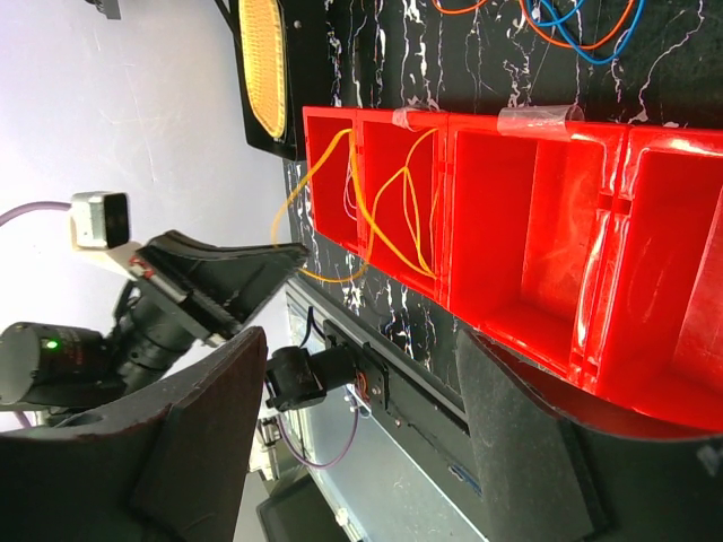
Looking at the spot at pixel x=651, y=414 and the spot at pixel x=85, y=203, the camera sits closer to the spot at pixel x=651, y=414.
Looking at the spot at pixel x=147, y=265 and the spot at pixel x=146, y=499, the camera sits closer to the spot at pixel x=146, y=499.
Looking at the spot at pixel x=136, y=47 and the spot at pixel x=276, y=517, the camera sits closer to the spot at pixel x=136, y=47.
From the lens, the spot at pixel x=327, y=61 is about 52.9 centimeters away.
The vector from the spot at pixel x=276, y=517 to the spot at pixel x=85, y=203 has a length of 162.6 centimeters.
